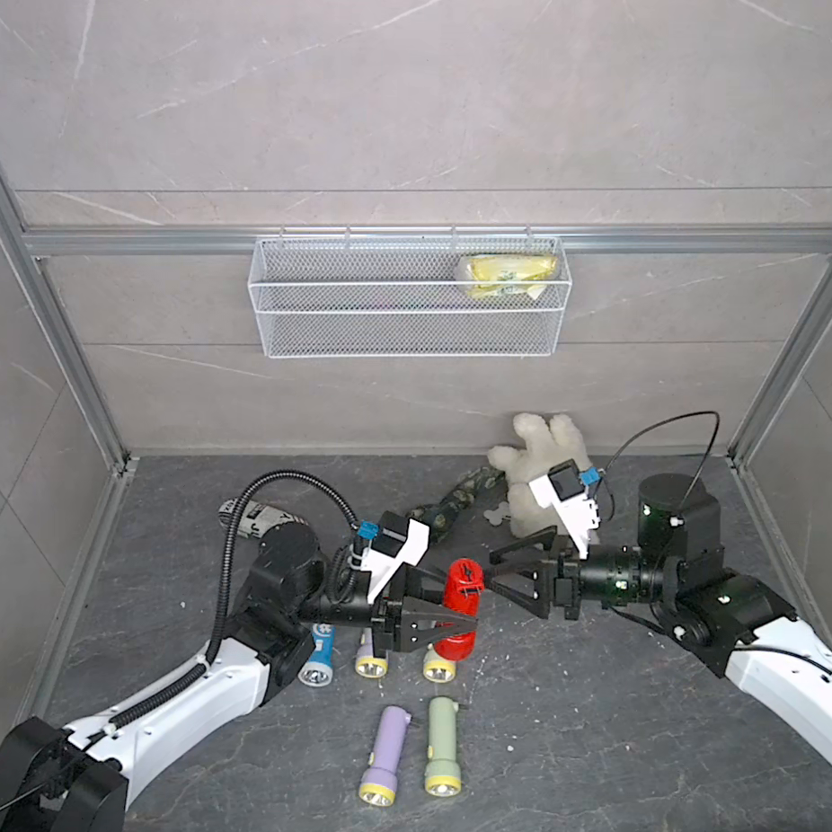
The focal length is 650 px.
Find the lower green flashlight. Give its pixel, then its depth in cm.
(442, 775), 82.1 cm
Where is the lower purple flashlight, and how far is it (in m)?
(377, 789), 0.819 m
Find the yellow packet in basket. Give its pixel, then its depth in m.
(490, 277), 0.868 m
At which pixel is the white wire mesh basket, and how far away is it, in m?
(455, 296), 0.915 m
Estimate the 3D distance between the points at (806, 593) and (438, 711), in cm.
67.9
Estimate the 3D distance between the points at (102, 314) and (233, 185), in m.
0.32
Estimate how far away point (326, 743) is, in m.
0.89
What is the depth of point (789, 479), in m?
1.11
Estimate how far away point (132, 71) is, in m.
0.79
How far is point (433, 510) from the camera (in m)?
1.10
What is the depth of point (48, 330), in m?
1.02
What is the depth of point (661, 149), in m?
0.86
